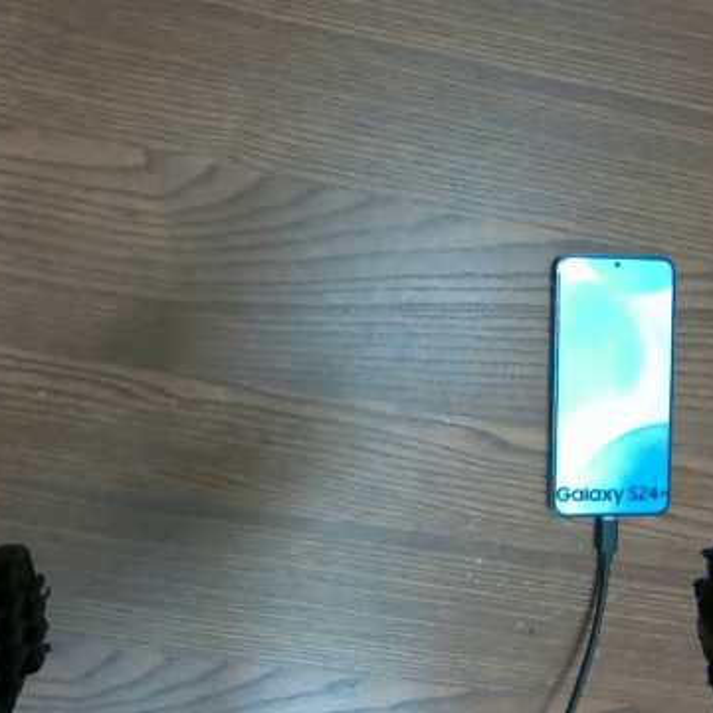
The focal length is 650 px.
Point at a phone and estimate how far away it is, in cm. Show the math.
Position in the image: (612, 288)
Edges: (610, 514), (614, 257)
Span in pixels = √((614 - 610)² + (514 - 257)²) = 257 px
Real span ≈ 15.6 cm
Depth = focal length · real span / span in pixels = 650 · 15.6 / 257 = 39.5 cm
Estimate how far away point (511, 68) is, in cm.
38.5
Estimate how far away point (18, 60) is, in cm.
35.4
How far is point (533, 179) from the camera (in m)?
0.388
